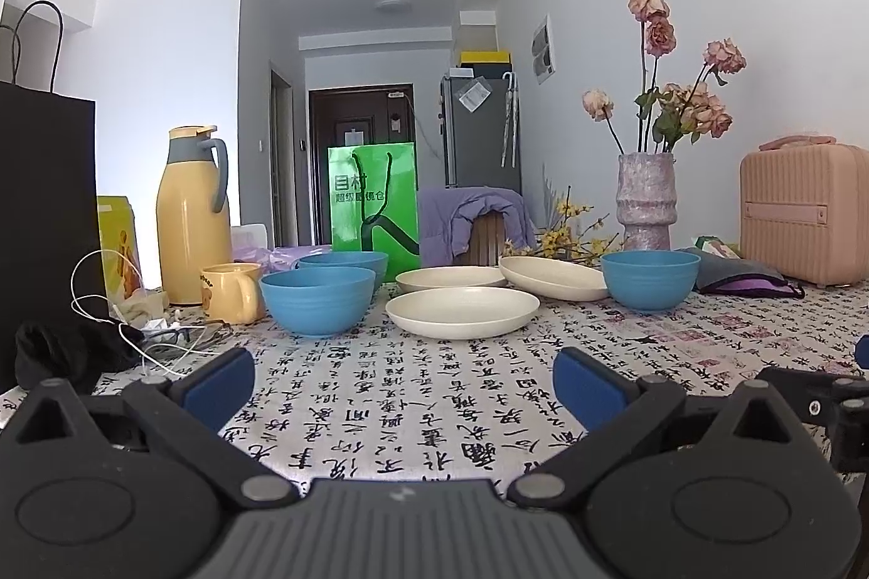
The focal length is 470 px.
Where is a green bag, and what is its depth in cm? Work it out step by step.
Position in the image: (373, 182)
Opposite edges: (330, 215), (416, 211)
Apparent size = sqrt((416 - 330)**2 + (215 - 211)**2) = 86 px
Real size ~ 16.3 cm
Depth = focal length * real size / apparent size = 470 * 16.3 / 86 = 89.1 cm
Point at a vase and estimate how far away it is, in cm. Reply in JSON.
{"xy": [645, 190], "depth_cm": 83.6}
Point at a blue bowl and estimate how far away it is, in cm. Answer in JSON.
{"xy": [642, 281], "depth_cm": 52.4}
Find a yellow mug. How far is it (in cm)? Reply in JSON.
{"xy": [230, 292], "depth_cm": 59.4}
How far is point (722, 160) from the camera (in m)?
1.027
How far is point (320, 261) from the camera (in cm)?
78.6
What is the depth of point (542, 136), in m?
2.786
